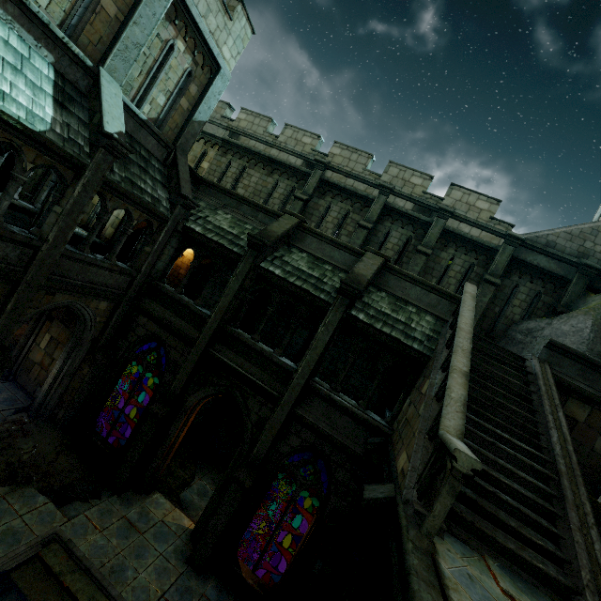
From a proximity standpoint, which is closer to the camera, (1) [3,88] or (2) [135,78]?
(1) [3,88]

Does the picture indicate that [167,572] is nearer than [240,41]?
Yes

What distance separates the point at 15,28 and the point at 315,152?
11.3 m

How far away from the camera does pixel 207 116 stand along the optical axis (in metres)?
11.7

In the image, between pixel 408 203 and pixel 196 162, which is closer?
pixel 408 203

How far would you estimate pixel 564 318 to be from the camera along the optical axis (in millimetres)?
10984

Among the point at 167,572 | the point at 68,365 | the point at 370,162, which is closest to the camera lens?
the point at 167,572

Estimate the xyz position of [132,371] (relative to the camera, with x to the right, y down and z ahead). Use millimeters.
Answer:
(-8847, 3742, 15859)

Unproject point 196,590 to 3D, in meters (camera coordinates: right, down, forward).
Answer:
(-2.84, 7.92, 8.22)

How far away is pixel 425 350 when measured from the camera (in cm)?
881

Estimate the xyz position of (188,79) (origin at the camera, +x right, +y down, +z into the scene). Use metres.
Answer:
(-3.94, -7.77, 10.55)

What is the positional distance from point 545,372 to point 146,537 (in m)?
12.7

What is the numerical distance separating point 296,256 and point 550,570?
9468 mm

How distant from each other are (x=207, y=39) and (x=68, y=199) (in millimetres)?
7273

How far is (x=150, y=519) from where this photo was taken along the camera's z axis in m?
9.48

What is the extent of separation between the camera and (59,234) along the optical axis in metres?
7.86

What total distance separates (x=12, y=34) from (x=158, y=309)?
7607mm

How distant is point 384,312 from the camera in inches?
381

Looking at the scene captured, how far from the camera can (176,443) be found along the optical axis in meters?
10.3

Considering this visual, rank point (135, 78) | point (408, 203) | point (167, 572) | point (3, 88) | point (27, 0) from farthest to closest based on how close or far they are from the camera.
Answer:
point (408, 203)
point (135, 78)
point (167, 572)
point (27, 0)
point (3, 88)

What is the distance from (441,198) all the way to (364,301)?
7.21m

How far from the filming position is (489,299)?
12.1 m

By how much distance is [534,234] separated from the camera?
12.7 m
